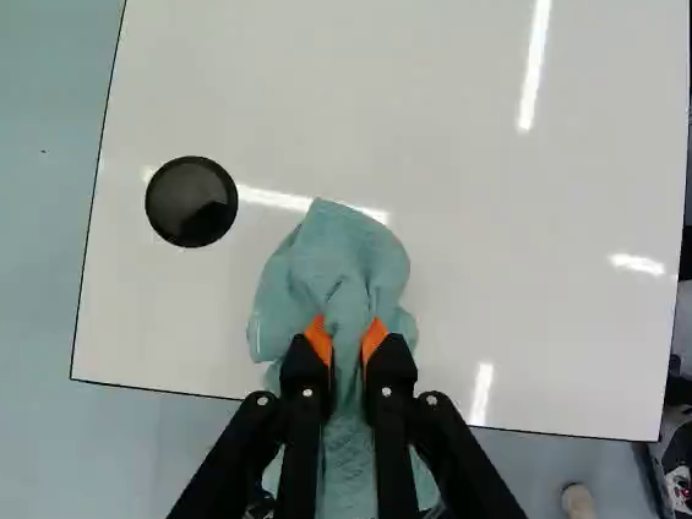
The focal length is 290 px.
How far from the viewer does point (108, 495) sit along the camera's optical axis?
95.1cm

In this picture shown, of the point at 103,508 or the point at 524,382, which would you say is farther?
the point at 103,508

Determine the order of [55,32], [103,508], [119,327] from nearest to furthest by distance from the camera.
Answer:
[119,327] → [103,508] → [55,32]

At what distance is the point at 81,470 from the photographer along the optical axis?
37.54 inches

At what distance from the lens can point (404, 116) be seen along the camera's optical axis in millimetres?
301

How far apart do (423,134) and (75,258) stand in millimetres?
1273

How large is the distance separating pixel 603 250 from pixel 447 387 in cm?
21.2

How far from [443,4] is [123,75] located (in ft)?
1.091

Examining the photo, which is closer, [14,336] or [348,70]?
[348,70]

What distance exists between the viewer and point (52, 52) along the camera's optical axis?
106.2 centimetres

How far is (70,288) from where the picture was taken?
1012 mm

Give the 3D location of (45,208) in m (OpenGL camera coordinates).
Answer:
(-1.080, 0.183, -1.030)

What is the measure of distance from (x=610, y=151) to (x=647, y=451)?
1.399m

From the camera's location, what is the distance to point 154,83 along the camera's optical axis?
11.68 inches

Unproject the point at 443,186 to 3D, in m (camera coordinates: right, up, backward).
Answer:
(0.098, 0.072, -0.298)

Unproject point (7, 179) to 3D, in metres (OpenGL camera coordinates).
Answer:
(-1.235, 0.294, -1.033)

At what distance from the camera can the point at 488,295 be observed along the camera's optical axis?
0.958ft

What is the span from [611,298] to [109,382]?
0.514 m

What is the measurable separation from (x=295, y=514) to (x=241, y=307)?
22.5cm

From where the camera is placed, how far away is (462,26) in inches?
12.13

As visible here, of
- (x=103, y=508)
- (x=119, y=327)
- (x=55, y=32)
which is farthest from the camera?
(x=55, y=32)

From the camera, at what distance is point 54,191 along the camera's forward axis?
40.76 inches

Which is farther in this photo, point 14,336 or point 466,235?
point 14,336
